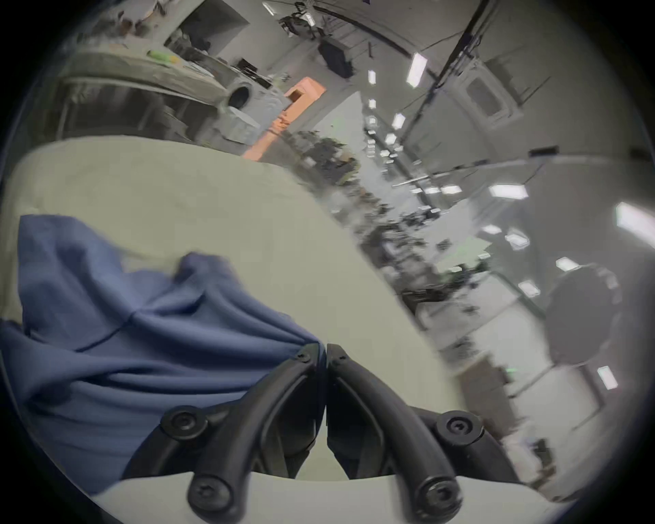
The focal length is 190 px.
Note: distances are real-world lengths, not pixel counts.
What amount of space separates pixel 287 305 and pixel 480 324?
10.729 feet

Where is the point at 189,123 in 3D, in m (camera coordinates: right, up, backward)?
(-1.065, 1.075, -0.976)

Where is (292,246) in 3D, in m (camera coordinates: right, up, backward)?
(-0.085, 0.041, -0.461)

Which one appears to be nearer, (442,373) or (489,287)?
(442,373)

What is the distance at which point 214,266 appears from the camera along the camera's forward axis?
0.731ft

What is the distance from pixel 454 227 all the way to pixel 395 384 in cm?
654.7

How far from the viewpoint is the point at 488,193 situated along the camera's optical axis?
4744 millimetres

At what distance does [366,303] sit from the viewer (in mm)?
615

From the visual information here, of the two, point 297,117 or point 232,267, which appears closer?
point 232,267

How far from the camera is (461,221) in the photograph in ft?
17.391

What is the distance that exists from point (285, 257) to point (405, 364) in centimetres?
52.2

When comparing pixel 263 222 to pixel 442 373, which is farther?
pixel 442 373

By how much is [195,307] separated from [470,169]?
868.4 cm

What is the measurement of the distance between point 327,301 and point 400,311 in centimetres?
64.4

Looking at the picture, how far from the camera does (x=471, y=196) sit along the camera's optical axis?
5.029m

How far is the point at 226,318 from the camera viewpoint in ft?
0.578

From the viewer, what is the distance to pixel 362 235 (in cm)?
438.3

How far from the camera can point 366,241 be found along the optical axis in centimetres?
428.1

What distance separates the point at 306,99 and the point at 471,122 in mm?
5945

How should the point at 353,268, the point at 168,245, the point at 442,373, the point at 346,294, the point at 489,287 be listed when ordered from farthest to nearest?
the point at 489,287, the point at 442,373, the point at 353,268, the point at 346,294, the point at 168,245

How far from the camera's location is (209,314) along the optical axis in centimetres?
16.9

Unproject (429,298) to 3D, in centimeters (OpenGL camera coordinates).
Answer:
(152.2, -52.6, -261.6)

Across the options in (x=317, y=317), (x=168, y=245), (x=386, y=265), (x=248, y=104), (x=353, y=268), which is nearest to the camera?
(x=168, y=245)
